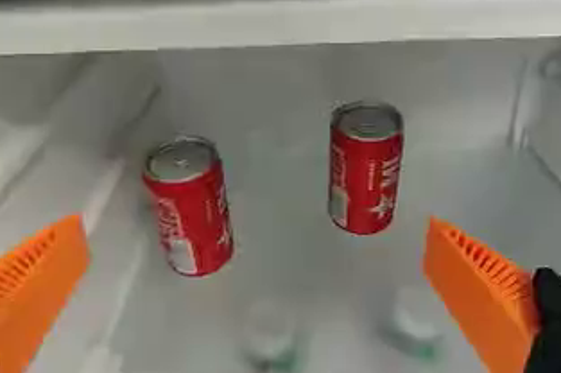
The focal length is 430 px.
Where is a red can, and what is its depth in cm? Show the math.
Pixel: (364, 128)
Opposite edges: (366, 103), (366, 234)
Apparent size = 234 - 103 = 131 px
True size ~ 10.8 cm
Distance = focal length * true size / apparent size = 430 * 10.8 / 131 = 35.5 cm
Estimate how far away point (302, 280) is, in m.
0.37
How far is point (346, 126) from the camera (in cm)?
32.9
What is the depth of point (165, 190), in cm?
28.9
